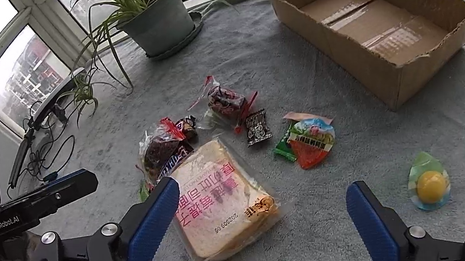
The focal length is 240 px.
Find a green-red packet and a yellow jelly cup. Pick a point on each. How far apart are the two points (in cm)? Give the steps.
Green-red packet: pixel (307, 140), depth ≈ 21.6 cm
Yellow jelly cup: pixel (428, 187), depth ≈ 15.0 cm
Offset across the image ≈ 9.8 cm
Depth offset = 21.6 − 15.0 = 6.6 cm
Straight-line distance = √(offset across the image² + depth offset²) = √(9.8² + 6.6²) = 11.8 cm
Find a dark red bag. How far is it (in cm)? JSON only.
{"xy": [226, 100], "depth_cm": 26.2}
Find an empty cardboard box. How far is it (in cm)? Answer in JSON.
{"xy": [371, 25], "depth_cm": 28.6}
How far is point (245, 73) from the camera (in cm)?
32.7
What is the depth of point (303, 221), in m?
0.190
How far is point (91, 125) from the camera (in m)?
0.438
